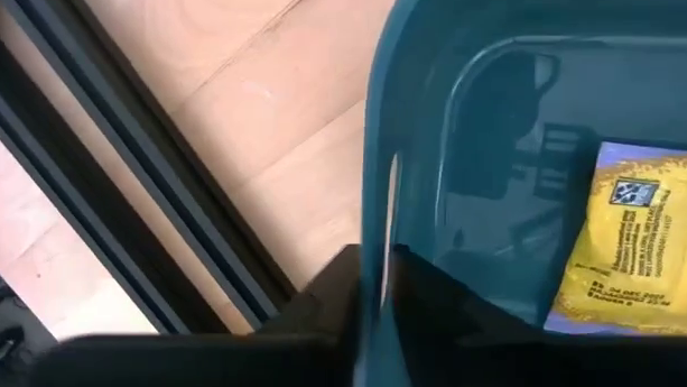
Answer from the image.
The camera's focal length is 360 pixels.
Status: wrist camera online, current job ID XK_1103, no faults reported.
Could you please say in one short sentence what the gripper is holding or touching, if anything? The gripper appears to be holding the rim of the teal plastic bin.
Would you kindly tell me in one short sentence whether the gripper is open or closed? The gripper looks closed, with its fingers on either side of a thin rim.
From the viewpoint of this shot, is the spot at (128, 82) under 30 centimetres away? True or false? True
quick q: the spot at (511, 243) under 7.6 centimetres from the cam? True or false? False
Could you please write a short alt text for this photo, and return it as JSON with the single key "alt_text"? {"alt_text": "A teal plastic bin with a yellow and purple packet inside, beside black rails on a pale wooden surface, with dark gripper fingers at the bin's rim."}
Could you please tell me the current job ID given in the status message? XK_1103
So how far away from us is the black frame rail at (170, 192) in this picture? [cm] Reply in plain English. From where the picture was taken, the black frame rail at (170, 192) is about 16.3 centimetres away.
How much further away from here is the spot at (63, 237) than the spot at (649, 14)? [cm] Reply in plain English. The distance from the camera to the spot at (63, 237) minus the distance to the spot at (649, 14) comes out to 10.2 centimetres.
